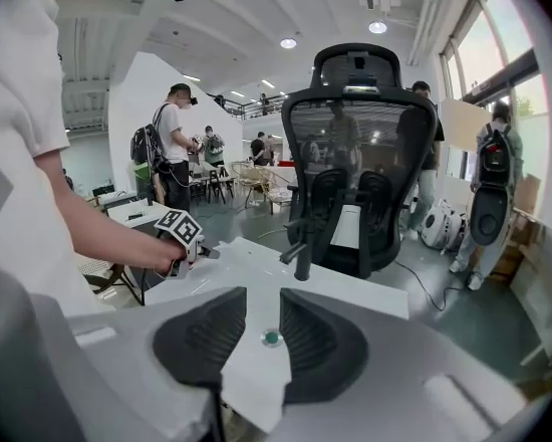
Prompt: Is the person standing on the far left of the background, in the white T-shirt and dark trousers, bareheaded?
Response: No, they are wearing a cap.

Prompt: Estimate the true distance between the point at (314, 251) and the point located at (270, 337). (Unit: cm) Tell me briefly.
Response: Looks like 38.1cm.

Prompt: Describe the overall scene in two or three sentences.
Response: A wide-angle view shows a bright, high-ceilinged indoor space with white walls, tall windows on the right and a grey floor. A black office chair stands by a white table, and someone's arm reaches in from the left beside a device with black-and-white markers. Several people stand around in the background, some wearing backpacks.

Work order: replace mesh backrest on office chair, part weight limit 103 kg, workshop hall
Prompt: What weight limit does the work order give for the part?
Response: The work order gives a weight limit of 103 kg.

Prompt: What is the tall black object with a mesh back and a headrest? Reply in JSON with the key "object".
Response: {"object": "office chair"}

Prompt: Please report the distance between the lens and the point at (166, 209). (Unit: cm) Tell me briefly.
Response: 96.0cm.

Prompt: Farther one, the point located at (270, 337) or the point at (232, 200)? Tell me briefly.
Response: The point at (232, 200) sits farther back.

